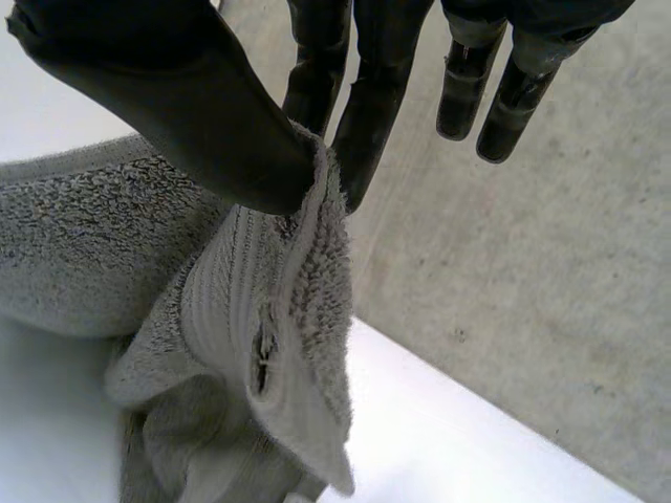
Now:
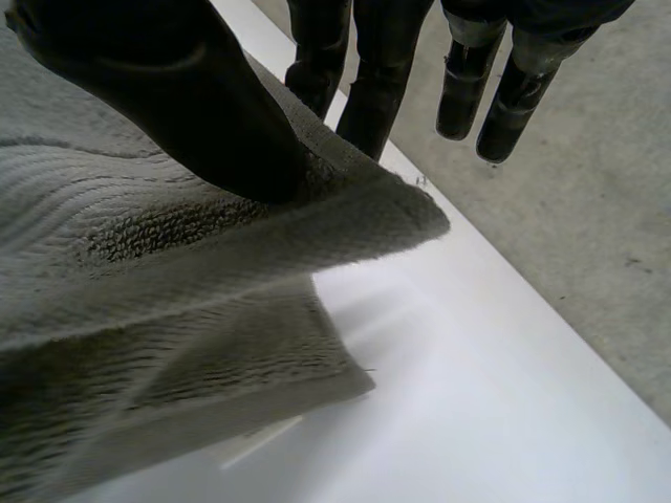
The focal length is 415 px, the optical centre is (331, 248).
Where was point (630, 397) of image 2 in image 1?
out of view
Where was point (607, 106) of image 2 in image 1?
[529, 274]
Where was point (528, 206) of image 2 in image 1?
[501, 360]
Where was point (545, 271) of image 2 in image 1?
[534, 411]
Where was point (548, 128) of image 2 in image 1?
[493, 296]
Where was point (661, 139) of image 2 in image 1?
[576, 293]
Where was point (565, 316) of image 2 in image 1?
[566, 448]
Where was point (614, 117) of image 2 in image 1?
[538, 281]
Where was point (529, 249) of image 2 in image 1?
[515, 395]
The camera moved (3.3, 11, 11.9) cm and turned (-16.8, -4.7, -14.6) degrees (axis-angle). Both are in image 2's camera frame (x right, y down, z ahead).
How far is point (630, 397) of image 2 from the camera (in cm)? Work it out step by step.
Match in image 1: out of view, so can't triangulate
Depth ≈ 48.2 cm
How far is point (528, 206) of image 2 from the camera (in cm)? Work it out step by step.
Match in image 1: (501, 360)
Lens distortion: small
Without the rotation = (501, 360) rotated by (16.8, 4.7, 14.6) degrees = (514, 281)
Disparity in y = 281 − 206 = 75 px
Pixels from centre = 281 − 248 = 33 px
Depth = (focal length × move down − pixels from centre × move ahead) / disparity = (415 × 11 − 33 × 11.9) / 75 = (4565 − 392.7) / 75 = 4172.3 / 75 = 55.6 cm
